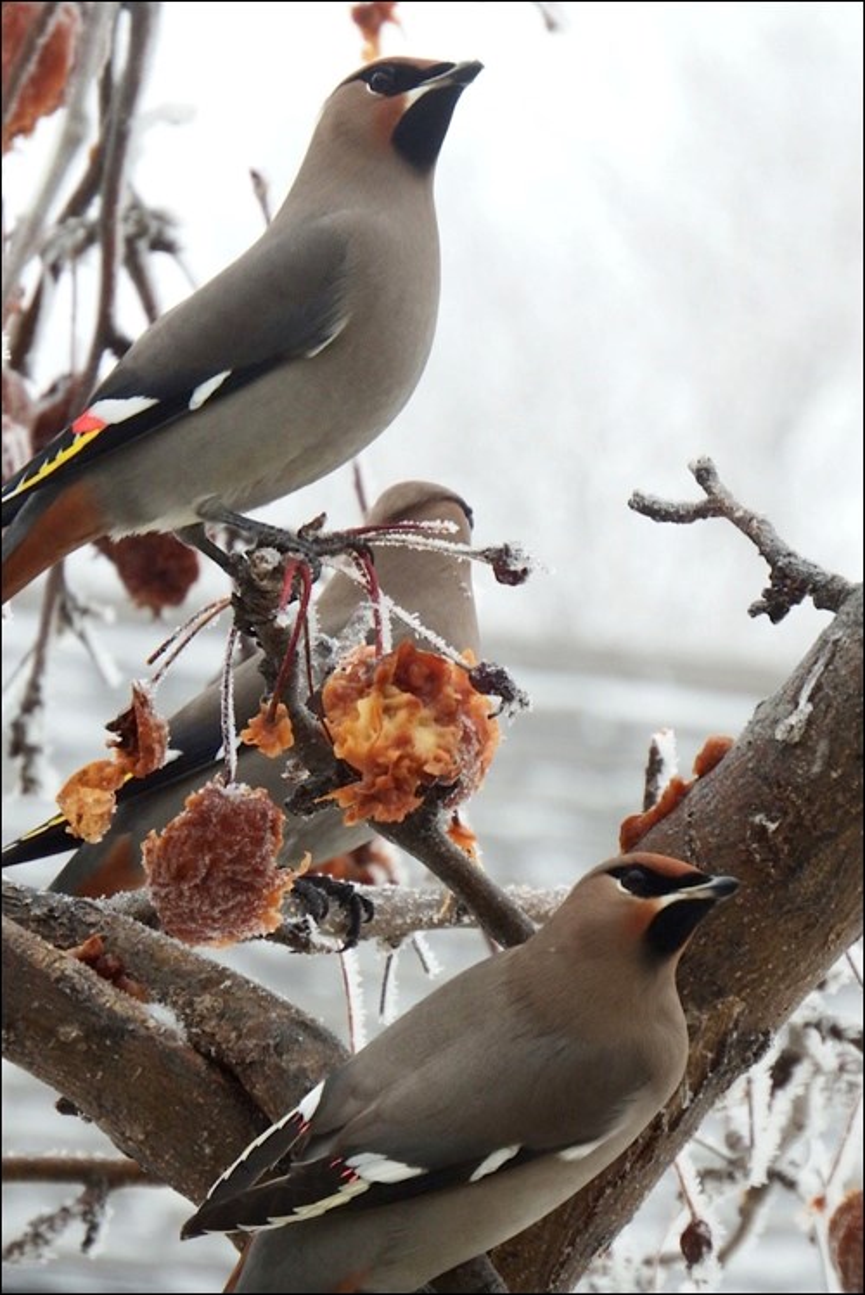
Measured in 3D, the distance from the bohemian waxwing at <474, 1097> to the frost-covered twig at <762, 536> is 14.2 centimeters.
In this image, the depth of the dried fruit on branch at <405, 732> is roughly 65.2 centimeters.
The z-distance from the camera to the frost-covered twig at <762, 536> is 68.3 centimeters.
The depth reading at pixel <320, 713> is 68.2 centimeters.
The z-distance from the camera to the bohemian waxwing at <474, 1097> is 69.2 centimeters.
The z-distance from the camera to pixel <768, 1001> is 70.4 centimeters.
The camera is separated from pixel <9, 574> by 77.6 centimeters.
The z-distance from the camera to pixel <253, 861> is 70.2 centimeters.
